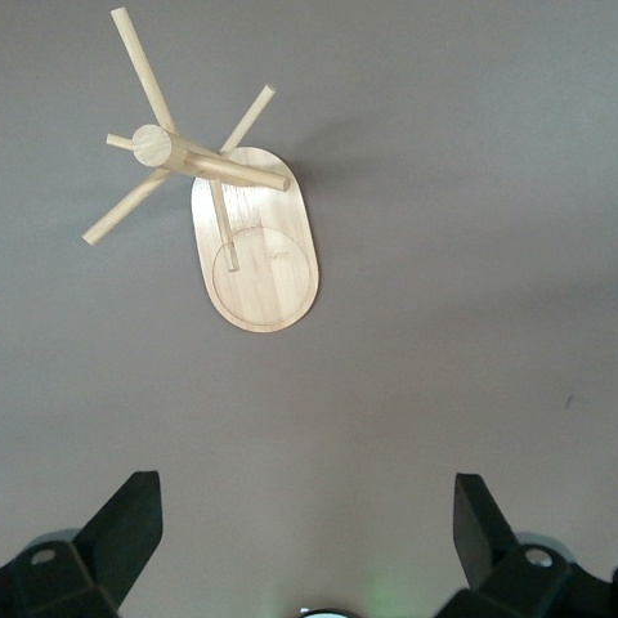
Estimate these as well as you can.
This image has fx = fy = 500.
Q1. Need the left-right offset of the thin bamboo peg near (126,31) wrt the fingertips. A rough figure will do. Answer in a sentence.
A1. For the fingers to line up with the thin bamboo peg near (126,31), the hand should shift 12 cm to the left.

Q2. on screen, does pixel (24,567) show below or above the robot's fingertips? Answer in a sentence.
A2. Pixel (24,567) appears below the robot's fingertips in the picture.

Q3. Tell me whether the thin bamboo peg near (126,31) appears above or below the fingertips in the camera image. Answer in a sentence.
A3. In the camera image, the thin bamboo peg near (126,31) is above the fingertips.

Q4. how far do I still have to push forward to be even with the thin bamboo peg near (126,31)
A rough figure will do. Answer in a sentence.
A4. Projected onto the approach axis, the distance from the fingertips to the thin bamboo peg near (126,31) comes to 16 cm.

